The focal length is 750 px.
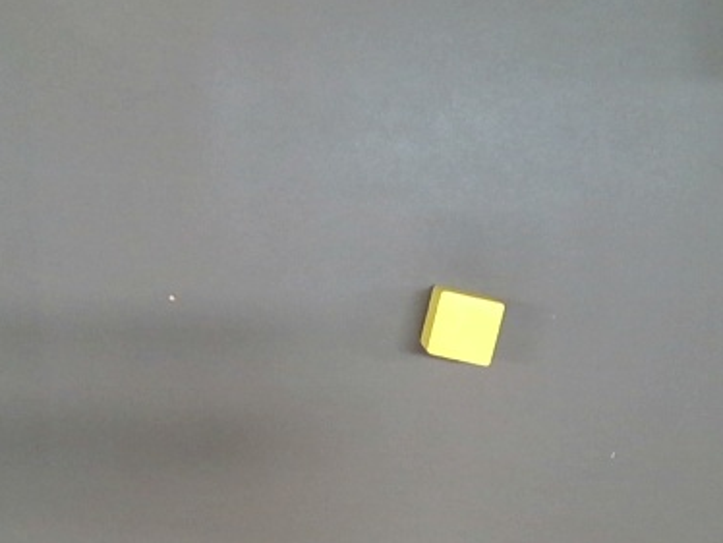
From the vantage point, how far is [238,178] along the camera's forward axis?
1.966 feet

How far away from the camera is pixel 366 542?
631 millimetres

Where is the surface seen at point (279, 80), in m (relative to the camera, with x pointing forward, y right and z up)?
(0.594, -0.065, 0.148)

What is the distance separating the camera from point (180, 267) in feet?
1.981

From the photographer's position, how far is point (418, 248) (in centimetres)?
61.0

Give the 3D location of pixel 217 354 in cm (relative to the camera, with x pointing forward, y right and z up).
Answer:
(61.1, -12.0, -6.9)

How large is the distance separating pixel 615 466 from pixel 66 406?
0.466m

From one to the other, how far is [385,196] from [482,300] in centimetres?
11.5

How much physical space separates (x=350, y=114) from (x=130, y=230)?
19.9 centimetres

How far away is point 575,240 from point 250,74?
0.947 feet

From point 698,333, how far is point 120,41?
51.8 cm

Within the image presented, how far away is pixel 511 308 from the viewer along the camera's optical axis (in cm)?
61.7

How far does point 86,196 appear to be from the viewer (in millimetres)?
596

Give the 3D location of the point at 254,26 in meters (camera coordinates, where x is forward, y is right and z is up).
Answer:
(0.589, -0.084, 0.189)

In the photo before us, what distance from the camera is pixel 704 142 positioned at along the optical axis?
61.0cm

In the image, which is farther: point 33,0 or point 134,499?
point 134,499

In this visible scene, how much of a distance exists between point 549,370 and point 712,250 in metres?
0.159

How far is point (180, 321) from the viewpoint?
608 mm

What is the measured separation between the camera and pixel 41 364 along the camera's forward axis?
606 millimetres
